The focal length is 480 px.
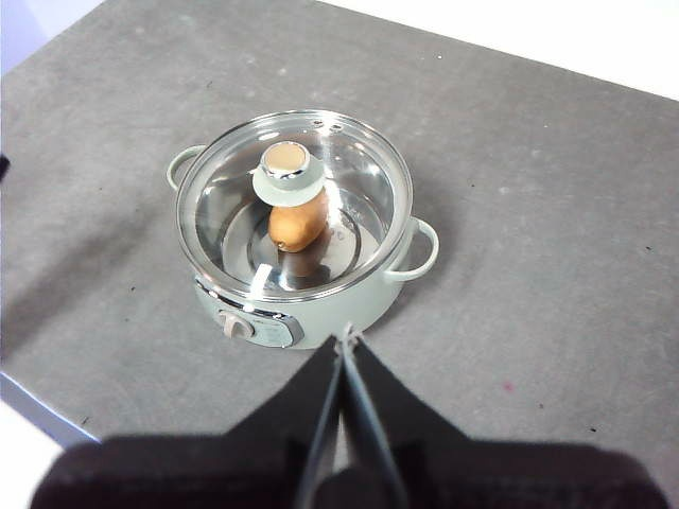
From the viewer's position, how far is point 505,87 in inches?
29.61

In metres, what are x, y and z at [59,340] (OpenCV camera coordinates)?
(-0.334, 0.102, 0.557)

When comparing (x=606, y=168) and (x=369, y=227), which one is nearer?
(x=369, y=227)

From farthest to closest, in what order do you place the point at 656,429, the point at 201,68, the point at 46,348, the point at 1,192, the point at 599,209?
the point at 201,68 → the point at 1,192 → the point at 599,209 → the point at 46,348 → the point at 656,429

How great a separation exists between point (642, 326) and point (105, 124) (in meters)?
0.79

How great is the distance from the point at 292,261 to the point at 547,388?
311mm

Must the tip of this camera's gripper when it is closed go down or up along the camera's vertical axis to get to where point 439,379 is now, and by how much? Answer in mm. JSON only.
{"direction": "down", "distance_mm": 111}

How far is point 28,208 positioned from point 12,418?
0.29 m

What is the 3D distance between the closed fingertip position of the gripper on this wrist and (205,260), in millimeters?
353

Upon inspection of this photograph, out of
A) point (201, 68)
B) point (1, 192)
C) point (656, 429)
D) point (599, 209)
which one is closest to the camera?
point (656, 429)

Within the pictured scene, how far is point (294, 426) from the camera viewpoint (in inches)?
3.21

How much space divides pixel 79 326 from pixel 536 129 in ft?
2.17

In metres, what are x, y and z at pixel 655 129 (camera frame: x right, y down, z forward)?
(0.441, -0.177, 0.690)

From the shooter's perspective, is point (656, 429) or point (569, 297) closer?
point (656, 429)

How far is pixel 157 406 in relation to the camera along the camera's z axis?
51.4cm

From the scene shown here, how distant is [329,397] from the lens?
0.10m

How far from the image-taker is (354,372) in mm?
105

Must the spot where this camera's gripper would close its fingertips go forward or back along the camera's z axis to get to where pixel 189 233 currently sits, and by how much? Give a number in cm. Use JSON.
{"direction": "forward", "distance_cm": 33.6}

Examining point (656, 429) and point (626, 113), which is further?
point (626, 113)

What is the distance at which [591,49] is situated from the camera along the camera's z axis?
0.73 meters

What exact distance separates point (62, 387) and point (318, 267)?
31.0 centimetres

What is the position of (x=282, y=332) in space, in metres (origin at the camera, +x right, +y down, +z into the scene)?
(-0.063, 0.077, 0.460)

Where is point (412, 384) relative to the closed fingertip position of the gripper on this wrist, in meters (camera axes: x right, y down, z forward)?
(0.069, 0.116, 0.383)

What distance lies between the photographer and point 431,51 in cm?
80.7

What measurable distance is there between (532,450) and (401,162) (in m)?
0.46

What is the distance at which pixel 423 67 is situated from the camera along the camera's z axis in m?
0.79

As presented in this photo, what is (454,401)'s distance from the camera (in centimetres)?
50.6
